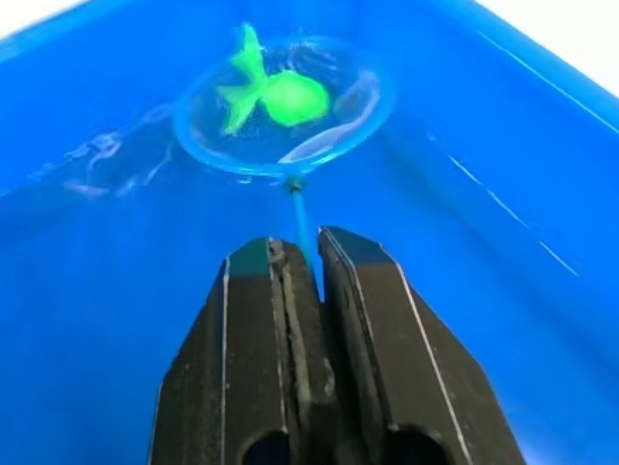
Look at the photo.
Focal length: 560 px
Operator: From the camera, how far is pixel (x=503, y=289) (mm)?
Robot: 174 mm
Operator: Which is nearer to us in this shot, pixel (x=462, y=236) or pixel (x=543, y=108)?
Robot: pixel (x=543, y=108)
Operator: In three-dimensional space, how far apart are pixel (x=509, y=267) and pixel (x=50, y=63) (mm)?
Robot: 162 mm
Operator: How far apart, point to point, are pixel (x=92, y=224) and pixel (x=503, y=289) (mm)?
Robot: 140 mm
